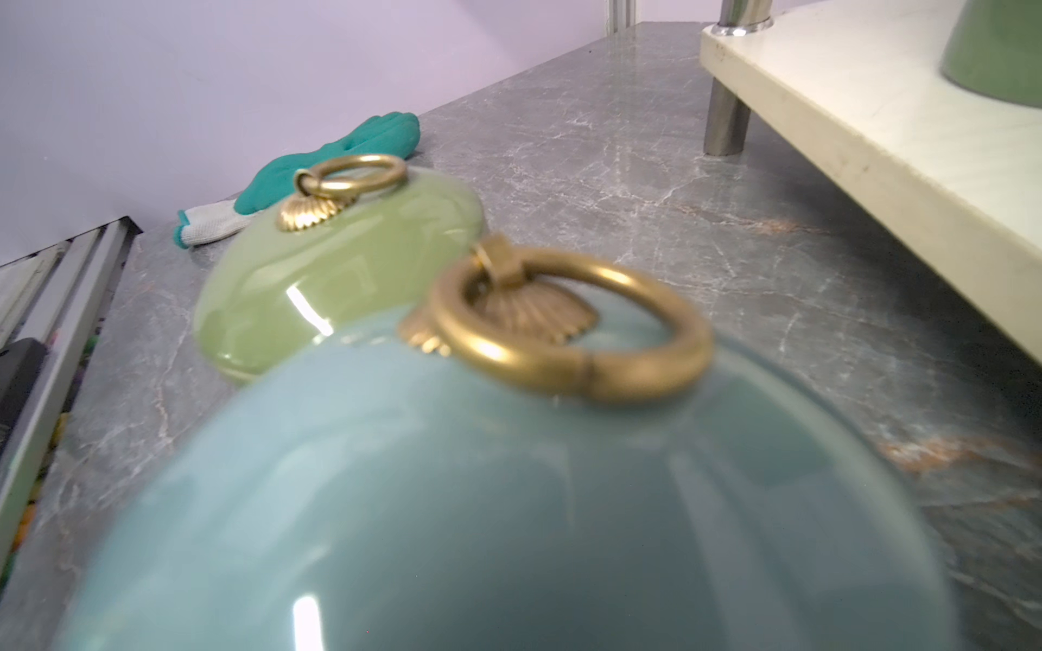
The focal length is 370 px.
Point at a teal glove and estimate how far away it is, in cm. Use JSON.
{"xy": [388, 134], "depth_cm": 34.2}
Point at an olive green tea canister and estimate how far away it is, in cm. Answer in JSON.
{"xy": [342, 254], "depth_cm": 8.0}
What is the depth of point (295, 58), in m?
0.397
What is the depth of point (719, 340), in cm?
14.1
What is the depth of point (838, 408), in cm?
11.8
